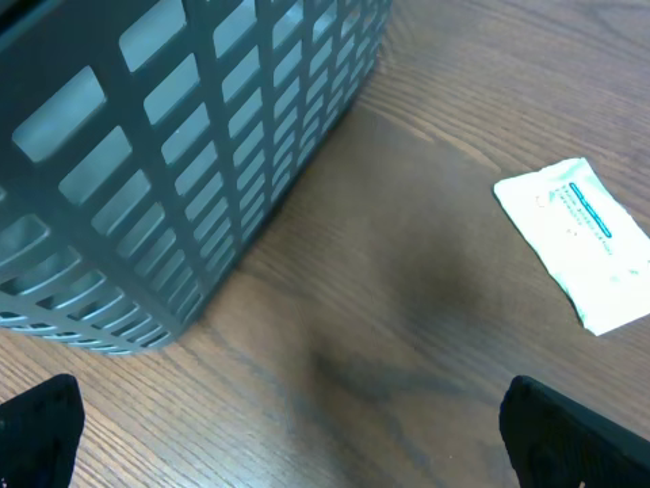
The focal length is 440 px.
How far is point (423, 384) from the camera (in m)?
0.299
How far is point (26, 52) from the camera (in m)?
0.092
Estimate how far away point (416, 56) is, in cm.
43.7
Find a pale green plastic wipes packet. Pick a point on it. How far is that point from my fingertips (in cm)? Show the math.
Where the fingertips would meet: at (283, 400), depth ≈ 9.5 cm
Pale green plastic wipes packet: at (619, 278), depth ≈ 31.2 cm
Forward = object depth - fingertip depth = 31.2 - 9.5 = 21.7 cm
Right of the fingertips ≈ 23.9 cm
Down from the fingertips ≈ -0.9 cm
Straight-line distance = √(forward² + right² + down²) = √(21.7² + 23.9² + (-0.9)²) = 32.3 cm
